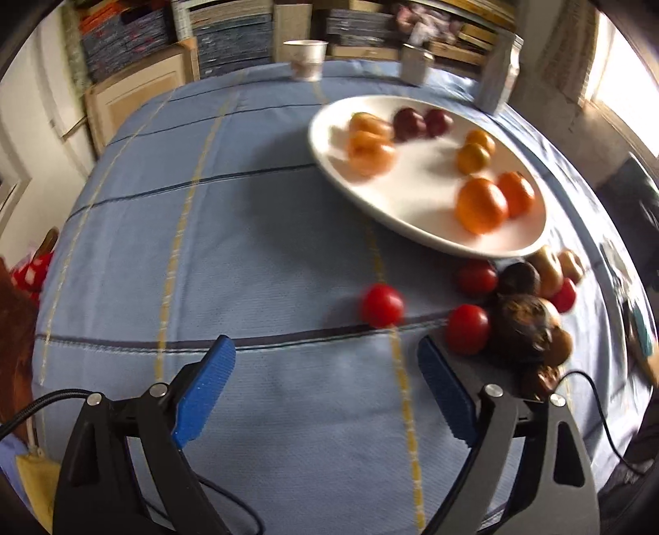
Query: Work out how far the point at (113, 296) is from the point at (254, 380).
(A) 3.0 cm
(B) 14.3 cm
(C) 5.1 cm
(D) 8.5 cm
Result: (B) 14.3 cm
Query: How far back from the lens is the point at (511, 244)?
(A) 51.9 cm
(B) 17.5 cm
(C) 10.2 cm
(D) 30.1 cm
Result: (B) 17.5 cm
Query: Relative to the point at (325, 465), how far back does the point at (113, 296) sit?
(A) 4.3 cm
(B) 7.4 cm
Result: (A) 4.3 cm
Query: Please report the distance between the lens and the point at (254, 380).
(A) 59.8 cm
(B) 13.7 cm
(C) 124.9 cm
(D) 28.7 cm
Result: (B) 13.7 cm
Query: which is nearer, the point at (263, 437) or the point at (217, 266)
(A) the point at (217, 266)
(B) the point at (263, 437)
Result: (B) the point at (263, 437)
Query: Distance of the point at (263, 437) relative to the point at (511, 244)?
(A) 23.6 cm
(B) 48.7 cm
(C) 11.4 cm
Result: (A) 23.6 cm
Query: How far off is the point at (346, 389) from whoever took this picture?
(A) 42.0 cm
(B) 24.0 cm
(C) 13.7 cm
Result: (C) 13.7 cm
